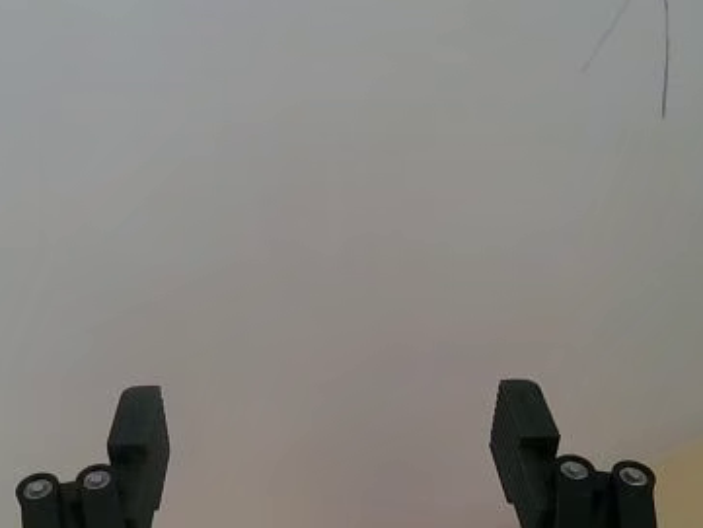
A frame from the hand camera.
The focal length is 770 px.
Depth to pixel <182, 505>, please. 0.463 meters
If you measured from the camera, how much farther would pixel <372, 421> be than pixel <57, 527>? 0.377 meters
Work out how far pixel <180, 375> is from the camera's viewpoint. 0.451 meters
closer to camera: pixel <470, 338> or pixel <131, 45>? Pixel <131, 45>
